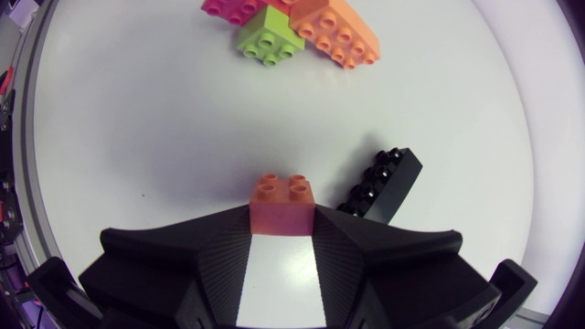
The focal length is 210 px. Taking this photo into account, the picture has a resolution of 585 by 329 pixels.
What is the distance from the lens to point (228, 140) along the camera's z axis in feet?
0.430

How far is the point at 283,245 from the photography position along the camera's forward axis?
131mm

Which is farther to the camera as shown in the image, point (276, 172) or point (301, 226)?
point (276, 172)

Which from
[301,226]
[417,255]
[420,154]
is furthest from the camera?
[420,154]

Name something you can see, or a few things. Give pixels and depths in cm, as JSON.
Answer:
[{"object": "small orange plastic brick", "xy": [284, 191], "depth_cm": 11.2}]

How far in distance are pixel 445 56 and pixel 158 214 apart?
329mm

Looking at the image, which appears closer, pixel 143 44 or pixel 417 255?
pixel 417 255

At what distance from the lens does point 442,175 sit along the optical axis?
157 mm

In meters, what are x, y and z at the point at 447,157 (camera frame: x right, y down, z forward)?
(0.161, 0.004, 0.160)

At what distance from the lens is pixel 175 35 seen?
0.130m

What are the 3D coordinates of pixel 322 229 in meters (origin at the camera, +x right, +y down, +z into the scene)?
(0.016, 0.032, 0.084)

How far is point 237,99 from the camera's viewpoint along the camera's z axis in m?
0.134

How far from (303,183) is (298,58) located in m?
0.091

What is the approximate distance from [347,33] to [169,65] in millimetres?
125

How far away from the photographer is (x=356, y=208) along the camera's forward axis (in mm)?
119

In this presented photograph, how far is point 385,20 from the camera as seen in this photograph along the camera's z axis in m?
0.163

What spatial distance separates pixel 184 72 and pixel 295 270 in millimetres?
162

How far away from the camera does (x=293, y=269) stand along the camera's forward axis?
0.427ft
